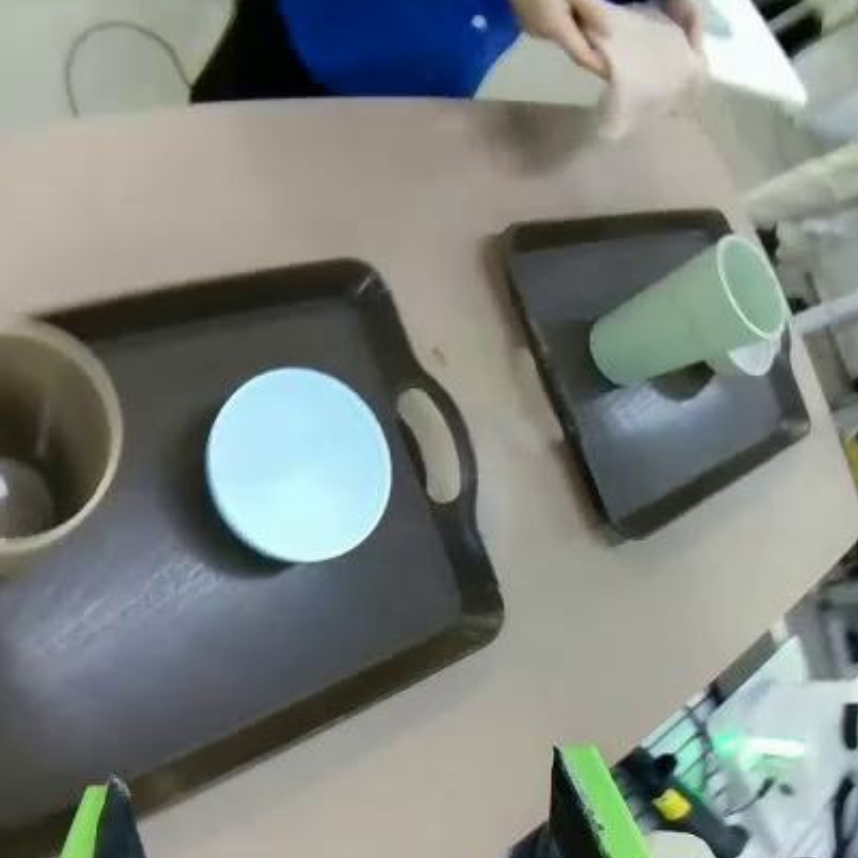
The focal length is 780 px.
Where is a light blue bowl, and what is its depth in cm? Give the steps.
Location: (301, 475)
Opposite edges: (298, 370), (298, 563)
Apparent size = 563 − 370 = 193 px
Real size ≈ 11.5 cm
Depth = focal length × real size ÷ apparent size = 780 × 11.5 ÷ 193 = 46.5 cm
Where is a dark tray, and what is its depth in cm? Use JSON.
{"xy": [157, 657], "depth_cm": 43.3}
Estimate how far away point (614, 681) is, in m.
0.618
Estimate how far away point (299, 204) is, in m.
0.541
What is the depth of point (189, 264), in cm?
48.8
